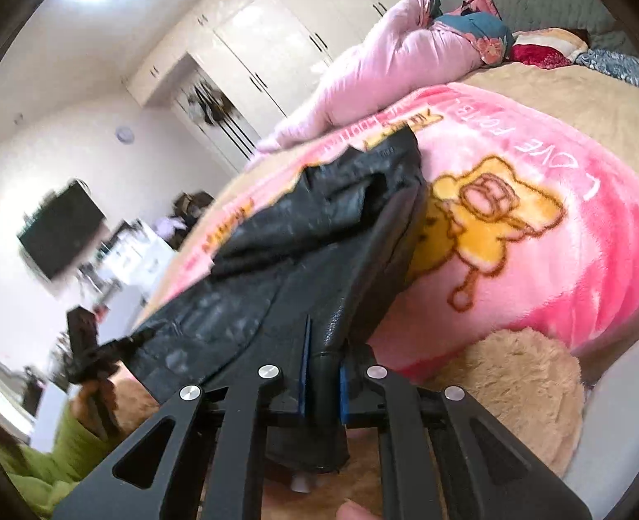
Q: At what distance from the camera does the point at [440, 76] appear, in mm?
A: 665 mm
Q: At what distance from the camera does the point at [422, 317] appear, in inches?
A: 7.5 in
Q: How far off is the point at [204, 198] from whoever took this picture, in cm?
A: 246.8 cm
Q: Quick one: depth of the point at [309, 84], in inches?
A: 89.3 in
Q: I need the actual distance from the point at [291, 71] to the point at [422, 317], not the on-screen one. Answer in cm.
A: 289.5 cm
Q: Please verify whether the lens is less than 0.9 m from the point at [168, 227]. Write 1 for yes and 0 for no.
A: 0
